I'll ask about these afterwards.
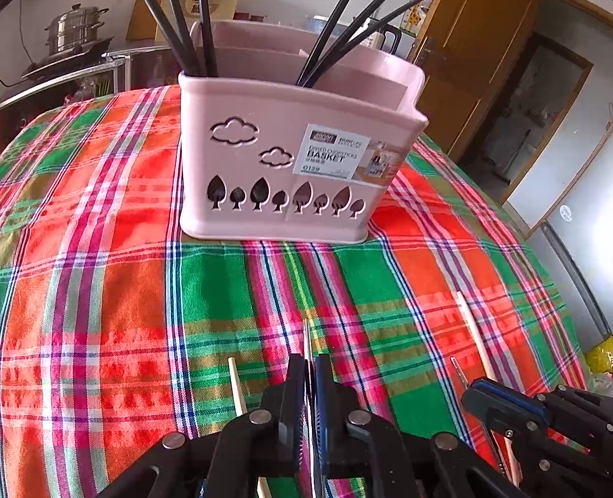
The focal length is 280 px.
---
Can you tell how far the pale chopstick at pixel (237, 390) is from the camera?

12.2 centimetres.

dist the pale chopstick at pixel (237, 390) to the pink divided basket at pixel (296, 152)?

13.2 centimetres.

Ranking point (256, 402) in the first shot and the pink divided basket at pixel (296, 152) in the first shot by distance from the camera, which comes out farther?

The pink divided basket at pixel (296, 152) in the first shot.

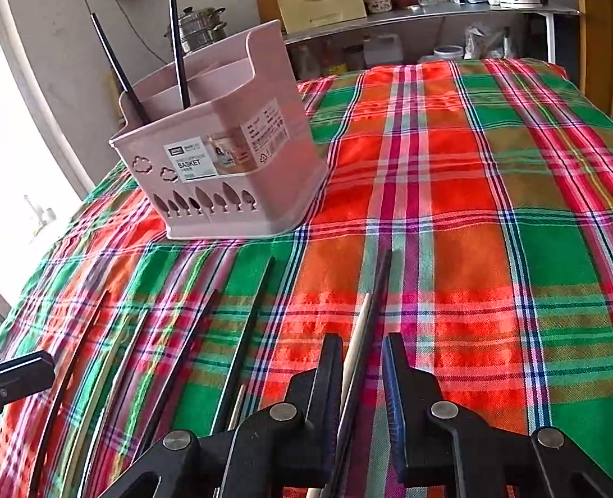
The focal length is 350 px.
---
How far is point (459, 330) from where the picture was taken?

15.0 centimetres.

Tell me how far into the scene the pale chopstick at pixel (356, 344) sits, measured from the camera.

16.5 centimetres.

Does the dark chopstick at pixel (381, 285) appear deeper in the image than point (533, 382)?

Yep.

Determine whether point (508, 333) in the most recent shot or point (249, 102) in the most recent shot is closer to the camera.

Point (508, 333) in the most recent shot.

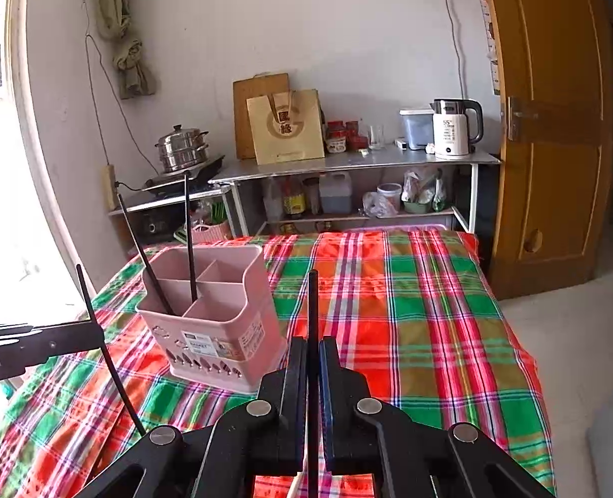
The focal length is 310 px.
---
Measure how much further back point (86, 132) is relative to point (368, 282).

69.8 centimetres.

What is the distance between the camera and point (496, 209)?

117.1 centimetres.

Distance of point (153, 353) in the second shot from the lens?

21.1 centimetres.

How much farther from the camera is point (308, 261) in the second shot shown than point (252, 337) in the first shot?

7.6 centimetres.

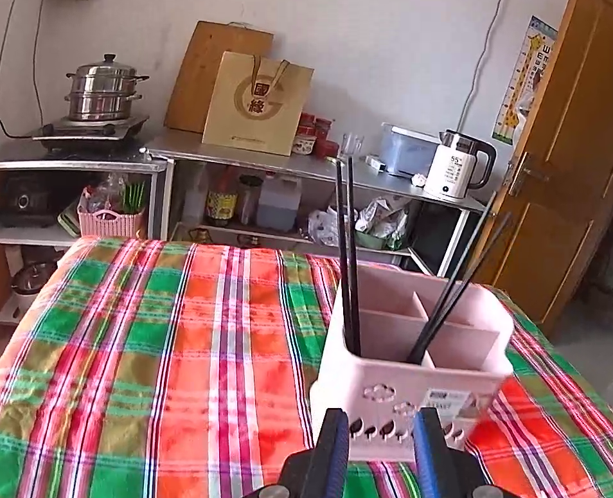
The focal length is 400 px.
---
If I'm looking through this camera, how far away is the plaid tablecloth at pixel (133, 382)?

33.2 centimetres.

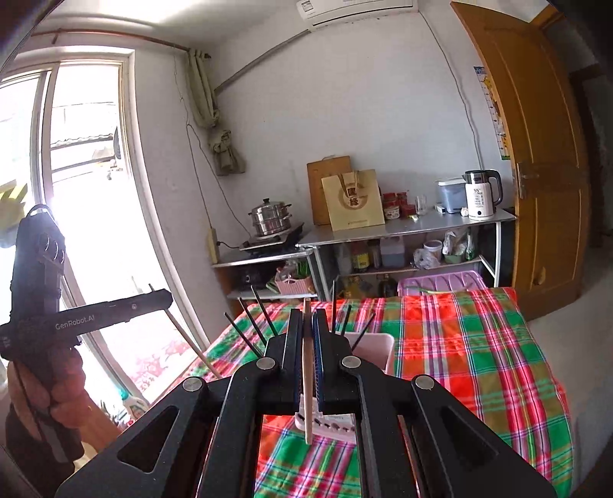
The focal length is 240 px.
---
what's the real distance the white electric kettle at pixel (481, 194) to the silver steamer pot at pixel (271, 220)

120.8 centimetres.

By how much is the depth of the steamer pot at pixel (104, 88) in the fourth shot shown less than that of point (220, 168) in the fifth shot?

53.9 centimetres.

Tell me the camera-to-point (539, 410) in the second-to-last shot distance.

39.2 centimetres.

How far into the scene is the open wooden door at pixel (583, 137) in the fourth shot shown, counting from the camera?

128.8 centimetres.

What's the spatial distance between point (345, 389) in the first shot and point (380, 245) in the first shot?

15.1 centimetres.

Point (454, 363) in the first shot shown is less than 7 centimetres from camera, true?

Nope.

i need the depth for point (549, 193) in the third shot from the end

106.6 centimetres.

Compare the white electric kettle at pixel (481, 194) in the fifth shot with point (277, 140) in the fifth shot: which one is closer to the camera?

The white electric kettle at pixel (481, 194) in the fifth shot.

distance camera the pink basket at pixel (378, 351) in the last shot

28.9 centimetres.

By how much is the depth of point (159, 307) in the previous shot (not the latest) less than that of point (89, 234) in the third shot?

82.0 centimetres.

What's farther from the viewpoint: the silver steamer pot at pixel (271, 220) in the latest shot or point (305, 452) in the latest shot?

The silver steamer pot at pixel (271, 220) in the latest shot.

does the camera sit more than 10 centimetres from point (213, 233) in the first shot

Yep.

